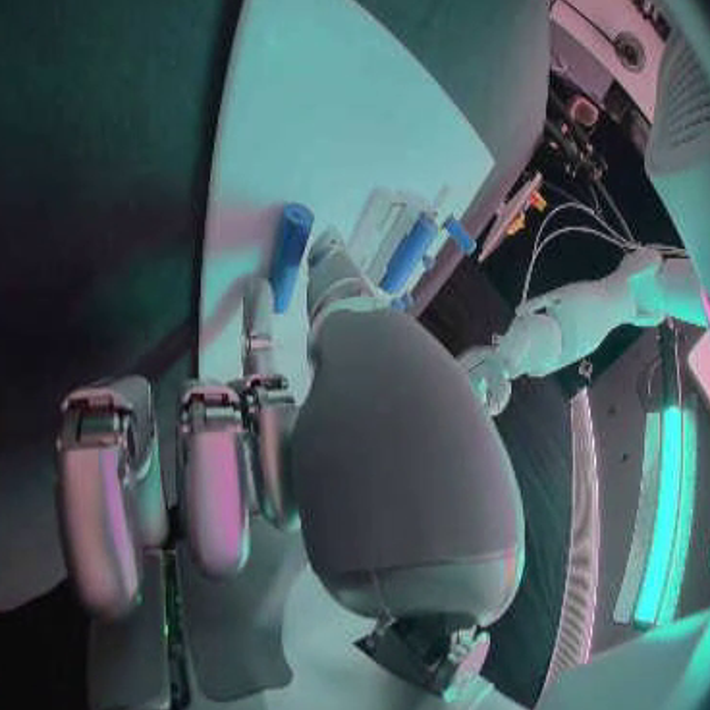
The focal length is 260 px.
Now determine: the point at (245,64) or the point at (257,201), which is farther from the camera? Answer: the point at (257,201)
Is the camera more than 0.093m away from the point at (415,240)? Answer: yes
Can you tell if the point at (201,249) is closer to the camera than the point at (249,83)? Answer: no
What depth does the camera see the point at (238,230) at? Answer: approx. 0.100m
